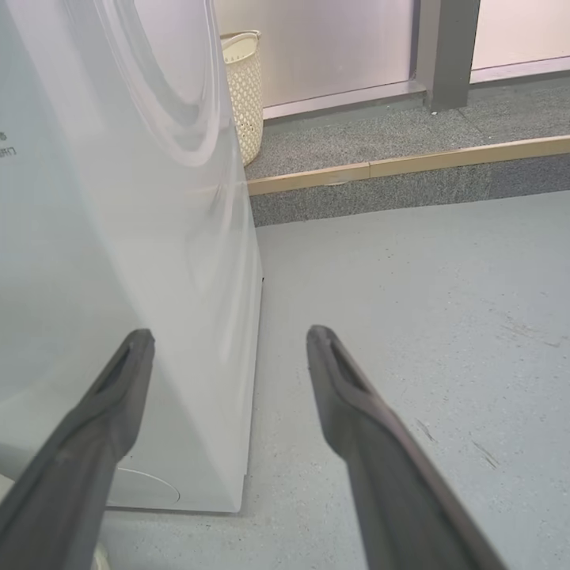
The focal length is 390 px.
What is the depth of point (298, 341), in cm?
64.6
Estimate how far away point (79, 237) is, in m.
0.20
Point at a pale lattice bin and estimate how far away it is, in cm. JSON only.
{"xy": [241, 42], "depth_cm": 77.3}
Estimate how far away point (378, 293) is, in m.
0.69
